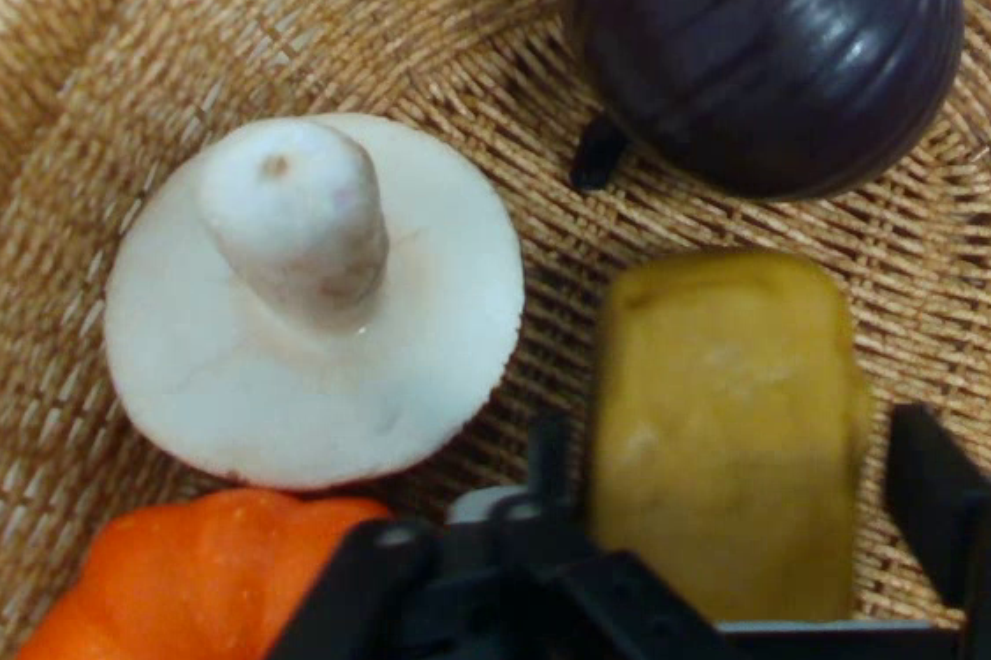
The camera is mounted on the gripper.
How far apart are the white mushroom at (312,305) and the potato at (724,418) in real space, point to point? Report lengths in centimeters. Best guess: 7.3 centimeters.
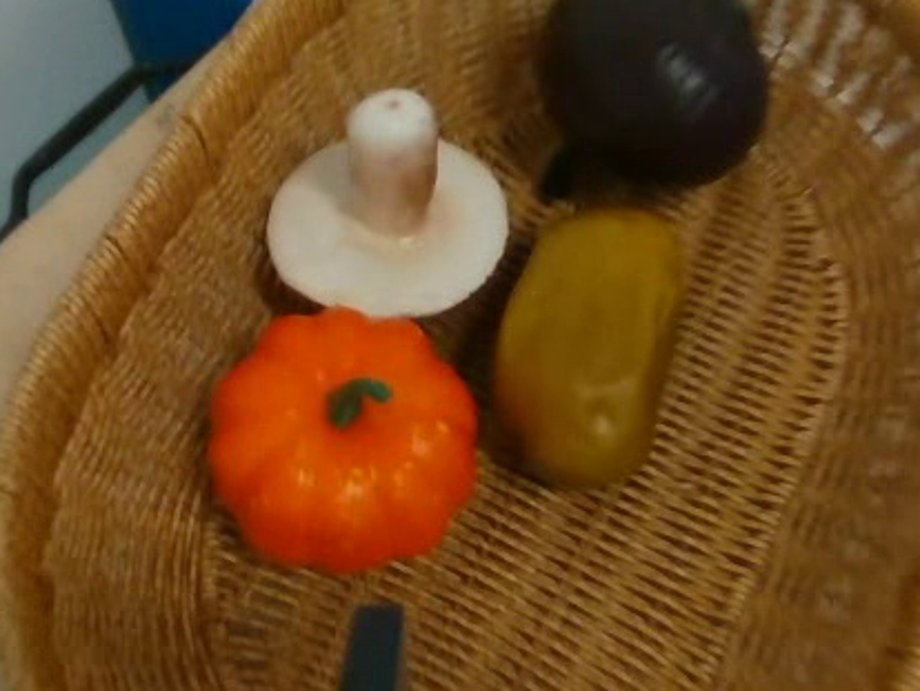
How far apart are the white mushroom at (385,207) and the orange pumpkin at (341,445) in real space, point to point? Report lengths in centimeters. Best guess: 8.2 centimeters.
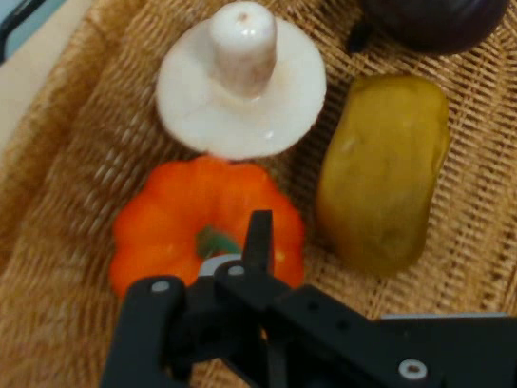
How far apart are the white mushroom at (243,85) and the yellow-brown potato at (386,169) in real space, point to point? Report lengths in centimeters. Best guess: 7.1 centimeters.
